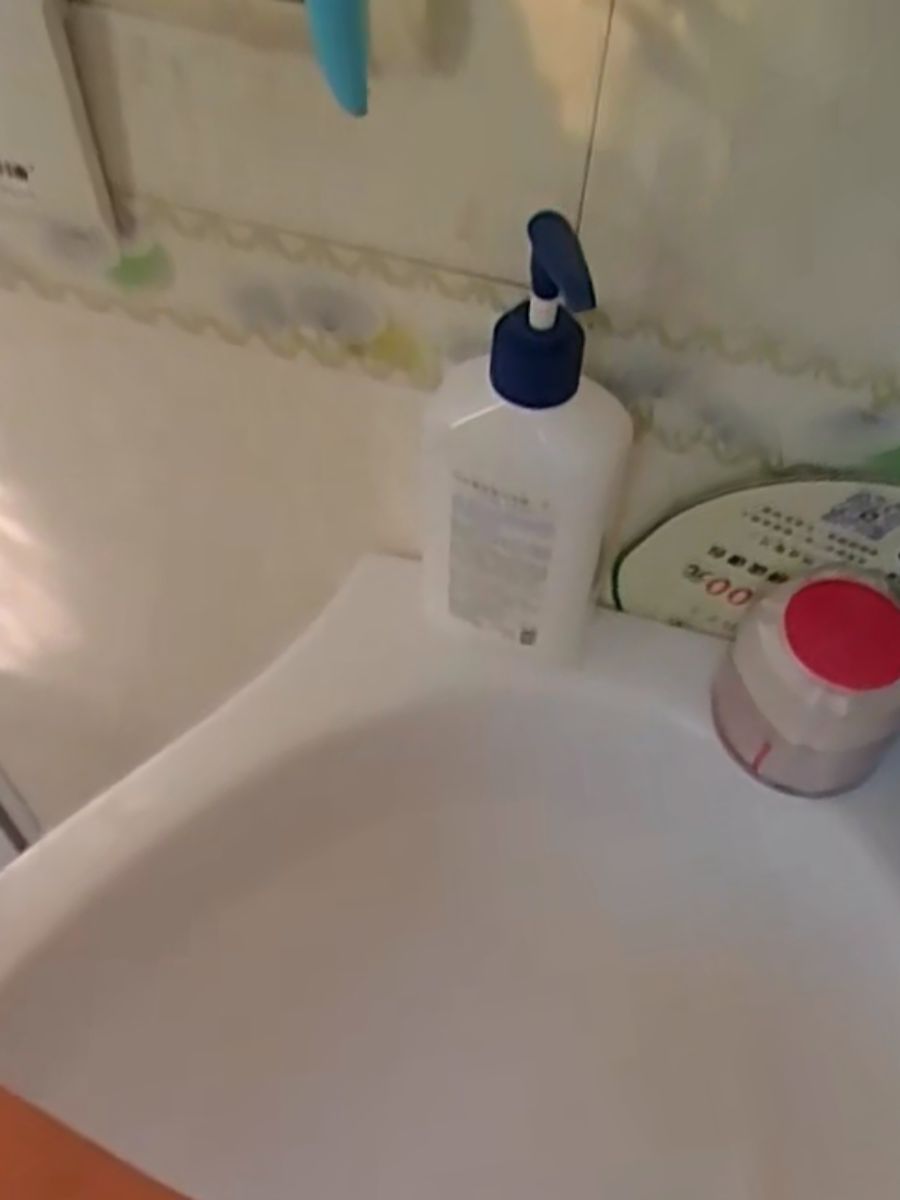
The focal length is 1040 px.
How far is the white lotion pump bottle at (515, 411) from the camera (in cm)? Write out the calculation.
Endpoints: (570, 222), (464, 639)
Real size ≈ 16.1 cm
Apparent size = √((570 − 464)² + (639 − 222)²) = 430 px
Depth = focal length × real size / apparent size = 1040 × 16.1 / 430 = 38.9 cm
